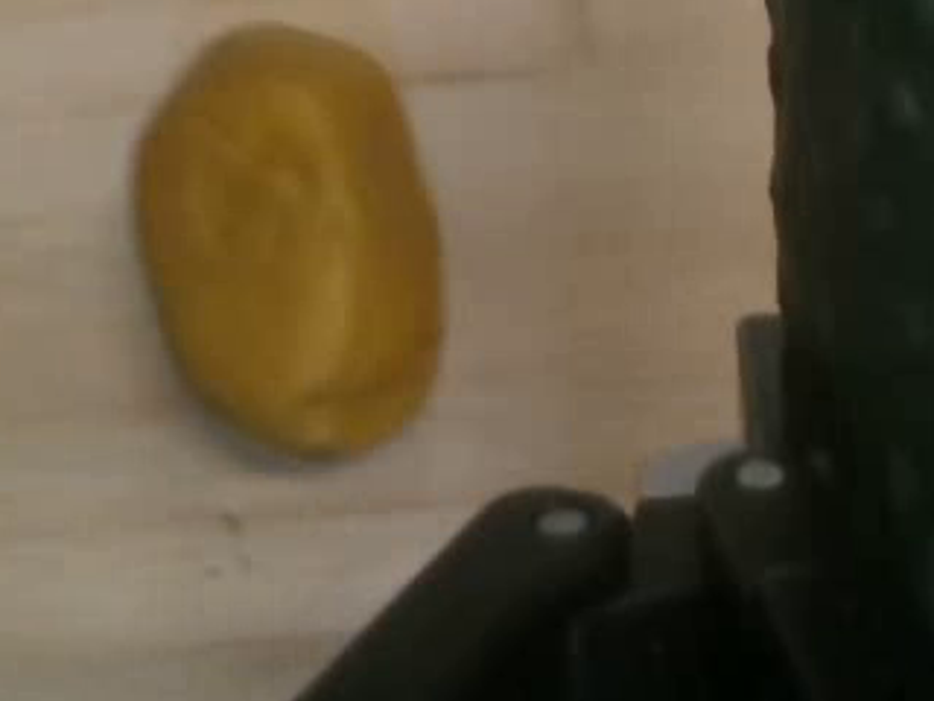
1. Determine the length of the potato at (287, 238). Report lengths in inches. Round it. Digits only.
4
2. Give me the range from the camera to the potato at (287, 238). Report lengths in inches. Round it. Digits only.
14
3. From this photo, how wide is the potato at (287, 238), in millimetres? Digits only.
63
